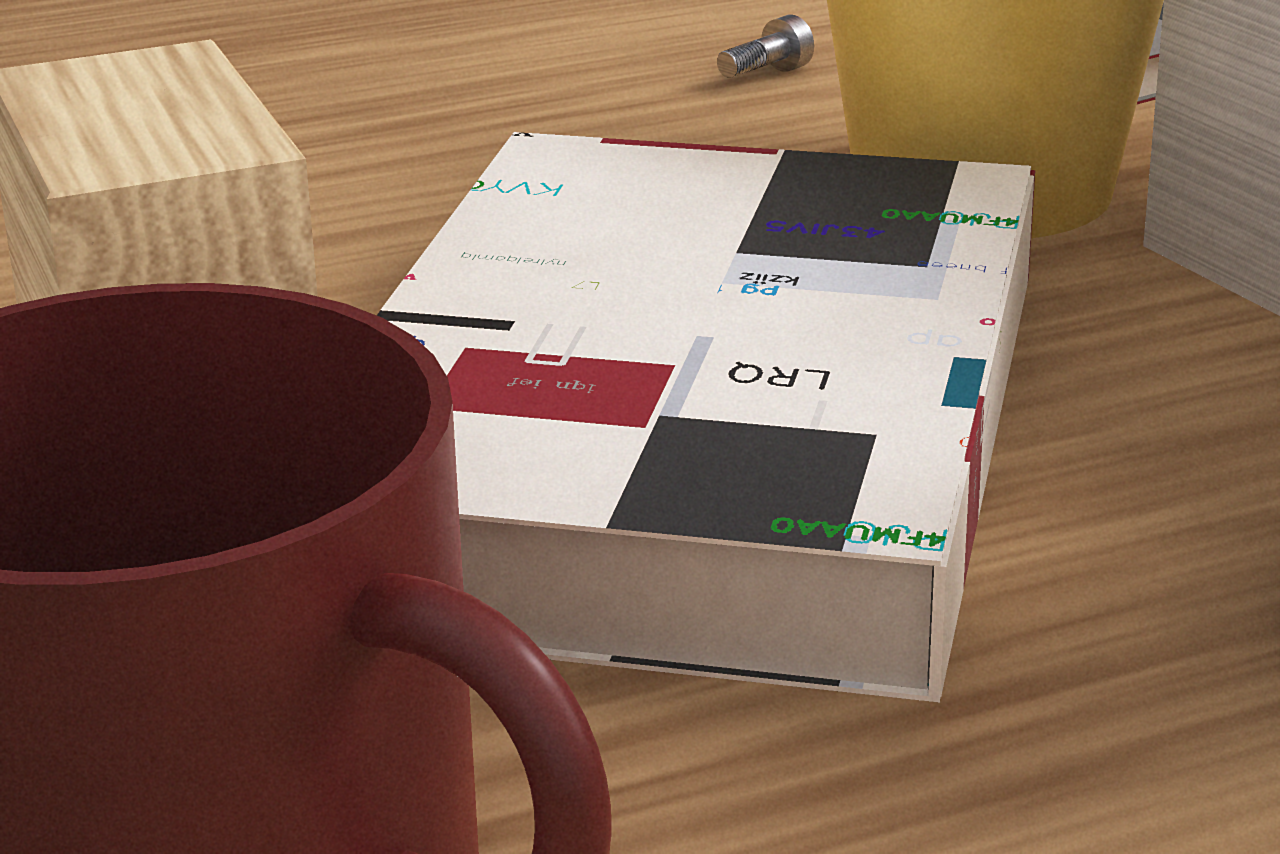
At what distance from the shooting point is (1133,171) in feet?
2.08

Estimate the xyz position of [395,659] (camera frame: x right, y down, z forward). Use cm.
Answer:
(-3.3, 3.1, 33.4)

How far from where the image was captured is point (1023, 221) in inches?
21.18

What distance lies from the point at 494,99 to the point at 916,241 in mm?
198

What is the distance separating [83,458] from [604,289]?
0.478 feet

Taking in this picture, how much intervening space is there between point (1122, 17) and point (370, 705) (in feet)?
1.02

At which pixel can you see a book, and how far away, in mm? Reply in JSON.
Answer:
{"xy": [726, 400], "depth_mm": 462}

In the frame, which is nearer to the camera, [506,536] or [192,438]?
[192,438]

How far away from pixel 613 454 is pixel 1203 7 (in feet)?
0.65

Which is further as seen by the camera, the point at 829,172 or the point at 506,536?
the point at 829,172

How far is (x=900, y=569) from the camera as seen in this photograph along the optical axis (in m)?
0.41

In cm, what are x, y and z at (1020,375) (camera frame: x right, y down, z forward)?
(8.2, -1.1, 53.2)

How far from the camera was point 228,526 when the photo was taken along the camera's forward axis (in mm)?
400

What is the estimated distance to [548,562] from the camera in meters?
0.43

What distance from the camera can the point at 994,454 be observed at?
500mm

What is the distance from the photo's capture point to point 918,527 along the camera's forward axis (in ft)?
1.37

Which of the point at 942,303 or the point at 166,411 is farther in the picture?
the point at 942,303

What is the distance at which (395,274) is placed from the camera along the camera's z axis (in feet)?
1.92
